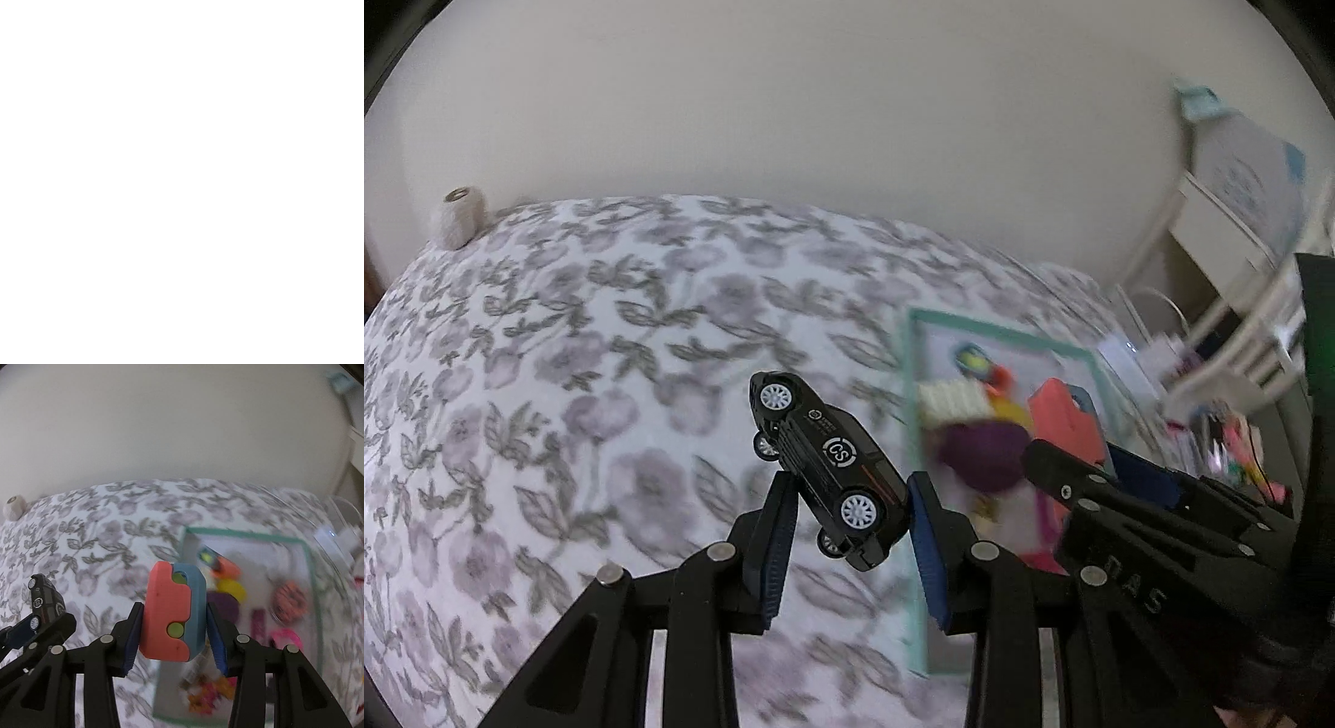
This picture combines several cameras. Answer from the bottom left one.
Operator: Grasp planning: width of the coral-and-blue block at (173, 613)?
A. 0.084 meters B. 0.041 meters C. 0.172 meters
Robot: B.
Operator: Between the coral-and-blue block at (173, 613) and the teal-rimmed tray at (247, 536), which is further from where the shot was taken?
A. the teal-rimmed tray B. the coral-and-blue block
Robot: A.
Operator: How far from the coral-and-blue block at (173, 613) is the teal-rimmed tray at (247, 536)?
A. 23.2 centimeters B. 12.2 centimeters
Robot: A.
